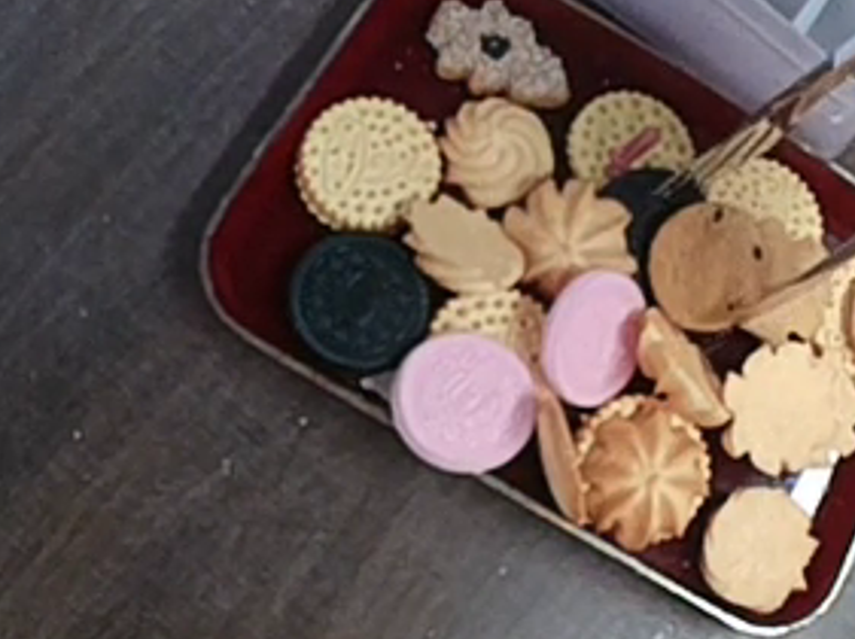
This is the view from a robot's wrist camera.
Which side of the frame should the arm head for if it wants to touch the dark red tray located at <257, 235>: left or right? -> left
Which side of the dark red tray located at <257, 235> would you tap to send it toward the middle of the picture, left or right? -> left
